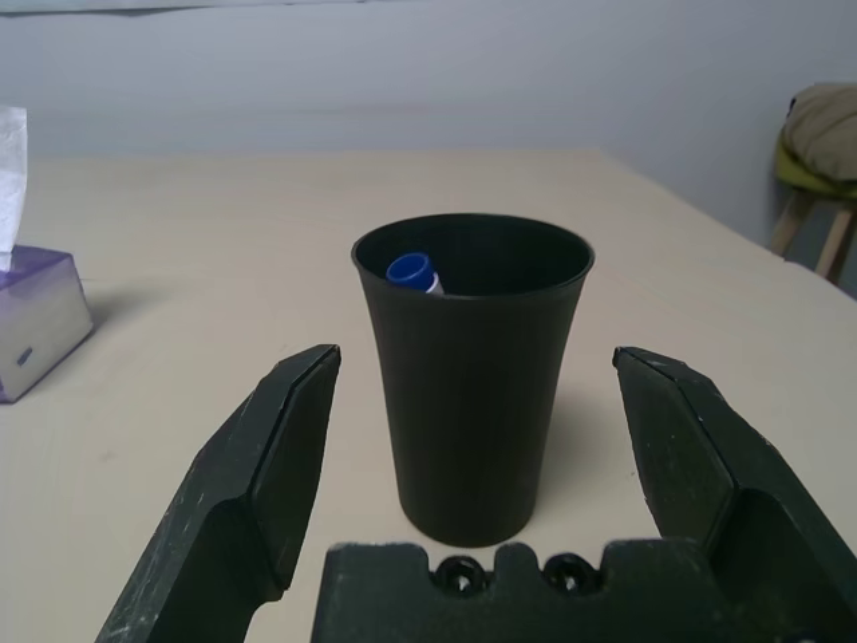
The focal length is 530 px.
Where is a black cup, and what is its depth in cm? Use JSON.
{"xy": [472, 355], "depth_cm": 16.4}
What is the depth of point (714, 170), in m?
1.483
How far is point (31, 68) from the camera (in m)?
1.258
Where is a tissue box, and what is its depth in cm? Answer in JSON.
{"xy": [46, 318], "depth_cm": 33.6}
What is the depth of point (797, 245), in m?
1.624
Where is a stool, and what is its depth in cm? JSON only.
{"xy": [813, 188], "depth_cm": 127.6}
